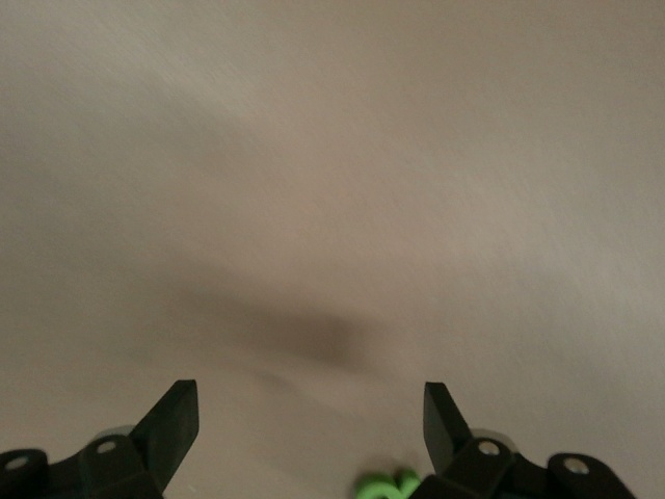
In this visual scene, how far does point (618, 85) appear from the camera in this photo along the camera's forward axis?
16.6 centimetres

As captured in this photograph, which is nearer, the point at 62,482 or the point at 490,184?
the point at 62,482

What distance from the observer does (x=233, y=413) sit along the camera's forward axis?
18.7 centimetres

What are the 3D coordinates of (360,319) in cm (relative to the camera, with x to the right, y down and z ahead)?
(1.1, 2.9, 18.1)

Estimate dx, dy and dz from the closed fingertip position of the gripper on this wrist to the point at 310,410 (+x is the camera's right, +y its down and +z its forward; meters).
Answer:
(-0.002, 0.011, 0.023)

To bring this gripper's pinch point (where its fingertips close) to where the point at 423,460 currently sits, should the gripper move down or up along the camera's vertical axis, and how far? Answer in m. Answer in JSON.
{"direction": "down", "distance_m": 0.037}

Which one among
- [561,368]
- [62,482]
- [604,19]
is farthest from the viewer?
[561,368]

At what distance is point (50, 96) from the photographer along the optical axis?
0.541 feet

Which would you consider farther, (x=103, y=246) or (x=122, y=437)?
(x=103, y=246)

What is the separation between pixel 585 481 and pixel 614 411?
125 millimetres

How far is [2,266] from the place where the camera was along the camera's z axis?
17.6cm

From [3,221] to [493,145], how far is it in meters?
0.213

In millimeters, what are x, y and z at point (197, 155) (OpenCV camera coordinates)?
(-58, -41, 169)

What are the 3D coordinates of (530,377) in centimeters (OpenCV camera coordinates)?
(9.0, 5.8, 18.6)

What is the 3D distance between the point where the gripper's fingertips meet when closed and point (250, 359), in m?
0.037

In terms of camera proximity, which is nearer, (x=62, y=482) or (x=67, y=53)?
(x=62, y=482)

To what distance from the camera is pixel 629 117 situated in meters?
0.168

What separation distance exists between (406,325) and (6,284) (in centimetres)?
17.9

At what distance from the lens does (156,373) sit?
0.184m

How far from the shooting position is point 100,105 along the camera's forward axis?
6.52 inches

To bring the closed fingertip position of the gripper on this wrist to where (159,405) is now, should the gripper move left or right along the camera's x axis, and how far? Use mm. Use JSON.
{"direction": "left", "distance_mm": 47}

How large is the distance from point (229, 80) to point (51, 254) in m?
0.108

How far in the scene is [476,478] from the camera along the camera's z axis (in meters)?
0.092

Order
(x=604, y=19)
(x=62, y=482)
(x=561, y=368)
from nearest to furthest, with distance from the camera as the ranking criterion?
1. (x=62, y=482)
2. (x=604, y=19)
3. (x=561, y=368)

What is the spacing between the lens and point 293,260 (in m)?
0.176

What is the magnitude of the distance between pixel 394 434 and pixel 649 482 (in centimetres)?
12.7

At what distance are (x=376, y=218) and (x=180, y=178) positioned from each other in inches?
3.36
